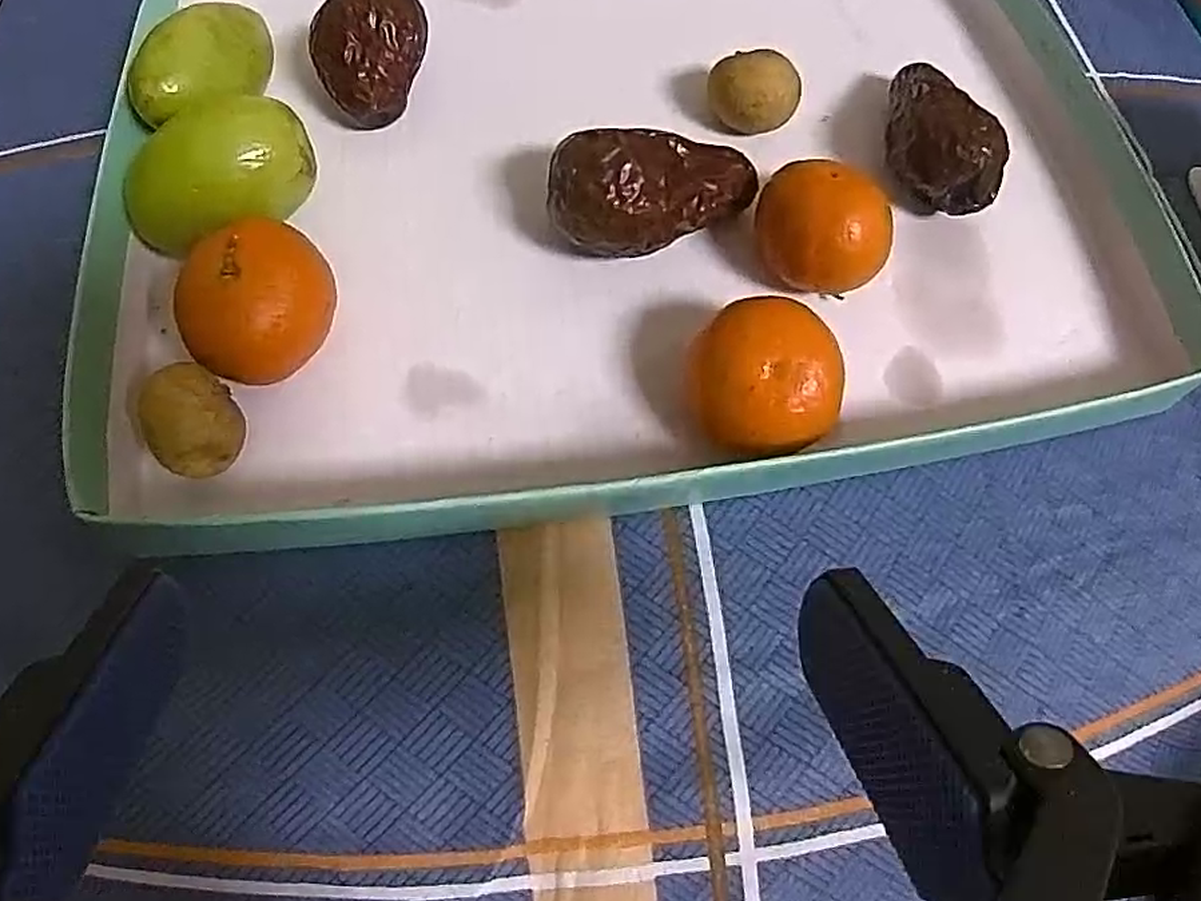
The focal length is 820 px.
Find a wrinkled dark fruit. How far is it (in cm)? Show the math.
Position in the image: (627, 190)
Edge pixels: (653, 130), (653, 251)
Span in pixels = 251 - 130 = 121 px
Real span ≈ 3.0 cm
Distance from the camera = focal length * real span / span in pixels = 820 * 3.0 / 121 = 20.3 cm
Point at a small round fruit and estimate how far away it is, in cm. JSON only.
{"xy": [768, 370], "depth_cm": 16.3}
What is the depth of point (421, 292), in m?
0.21
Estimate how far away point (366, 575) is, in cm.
17.8
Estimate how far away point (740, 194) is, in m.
0.20
